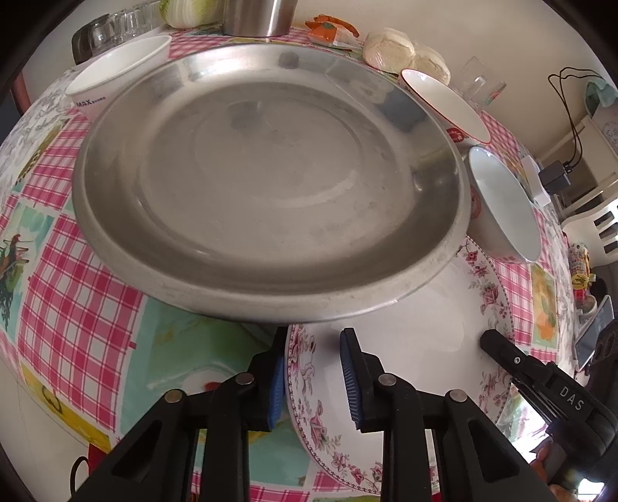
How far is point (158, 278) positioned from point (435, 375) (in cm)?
16.9

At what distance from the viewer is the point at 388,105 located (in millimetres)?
152

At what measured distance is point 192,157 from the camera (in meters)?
0.117

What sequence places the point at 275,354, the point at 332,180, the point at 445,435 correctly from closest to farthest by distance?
the point at 445,435, the point at 275,354, the point at 332,180

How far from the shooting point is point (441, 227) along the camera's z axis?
0.102 m

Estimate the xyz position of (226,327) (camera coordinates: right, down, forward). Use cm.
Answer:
(-4.7, 3.0, 12.0)

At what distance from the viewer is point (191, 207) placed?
108 mm

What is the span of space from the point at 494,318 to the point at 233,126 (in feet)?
0.797

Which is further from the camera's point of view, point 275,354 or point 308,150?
point 308,150

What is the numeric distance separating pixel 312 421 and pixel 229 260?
8.8 centimetres

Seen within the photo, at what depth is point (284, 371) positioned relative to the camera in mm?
92

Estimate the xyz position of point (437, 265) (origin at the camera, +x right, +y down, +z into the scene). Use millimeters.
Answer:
(50, -2, 86)

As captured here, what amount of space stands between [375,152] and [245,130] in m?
0.090

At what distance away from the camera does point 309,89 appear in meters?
0.157

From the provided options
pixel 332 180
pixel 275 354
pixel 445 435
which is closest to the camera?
pixel 445 435

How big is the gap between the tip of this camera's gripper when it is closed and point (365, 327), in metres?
0.033

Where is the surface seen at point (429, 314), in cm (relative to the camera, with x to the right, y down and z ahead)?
(8.1, 3.0, 15.0)

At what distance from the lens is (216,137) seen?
0.410 ft

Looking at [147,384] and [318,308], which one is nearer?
[318,308]

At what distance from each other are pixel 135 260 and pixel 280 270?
6.1 centimetres

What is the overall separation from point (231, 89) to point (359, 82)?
106mm

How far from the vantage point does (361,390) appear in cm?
7.4

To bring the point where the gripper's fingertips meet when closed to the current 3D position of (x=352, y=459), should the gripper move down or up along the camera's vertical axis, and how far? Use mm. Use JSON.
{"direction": "down", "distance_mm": 69}

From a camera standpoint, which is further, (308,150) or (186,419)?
(308,150)

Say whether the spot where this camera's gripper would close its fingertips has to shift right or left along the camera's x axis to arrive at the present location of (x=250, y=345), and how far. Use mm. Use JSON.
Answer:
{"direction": "left", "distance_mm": 34}

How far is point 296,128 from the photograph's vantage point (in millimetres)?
141

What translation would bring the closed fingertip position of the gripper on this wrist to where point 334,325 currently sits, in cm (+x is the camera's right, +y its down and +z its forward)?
(1.2, -0.5, 0.0)
